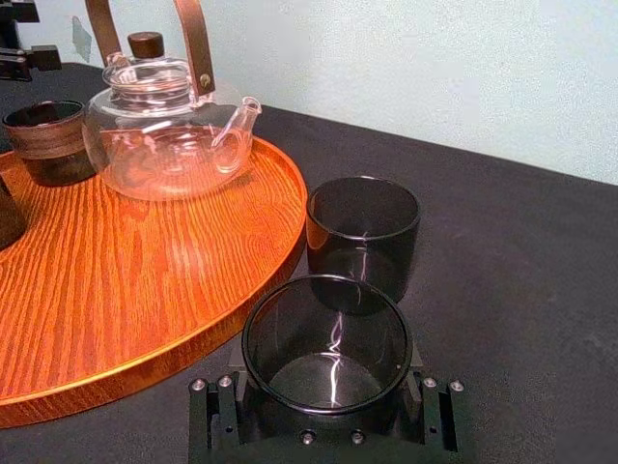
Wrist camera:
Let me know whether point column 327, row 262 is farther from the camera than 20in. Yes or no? no
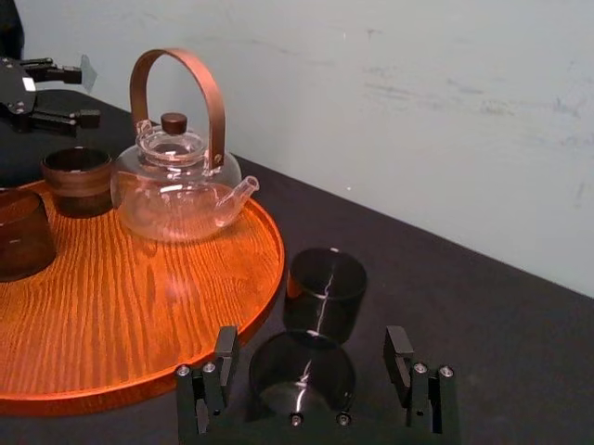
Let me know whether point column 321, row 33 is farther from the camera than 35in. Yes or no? no
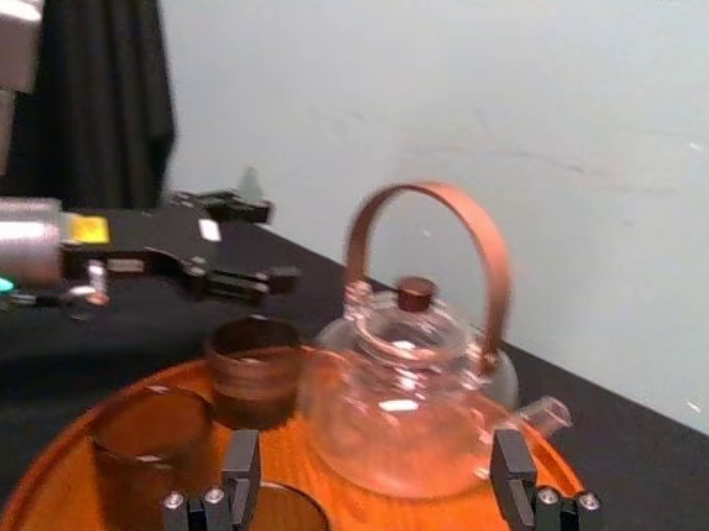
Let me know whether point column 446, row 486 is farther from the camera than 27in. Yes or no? no
